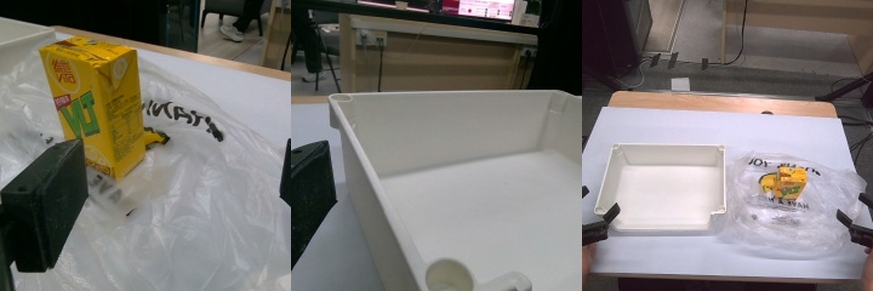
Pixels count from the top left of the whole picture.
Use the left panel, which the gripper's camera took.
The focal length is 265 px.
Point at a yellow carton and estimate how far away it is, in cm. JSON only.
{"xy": [95, 103], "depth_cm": 19.1}
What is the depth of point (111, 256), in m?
0.17
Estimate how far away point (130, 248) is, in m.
0.18
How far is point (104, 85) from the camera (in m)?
0.18
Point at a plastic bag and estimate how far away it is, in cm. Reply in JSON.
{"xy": [204, 200], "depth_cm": 21.0}
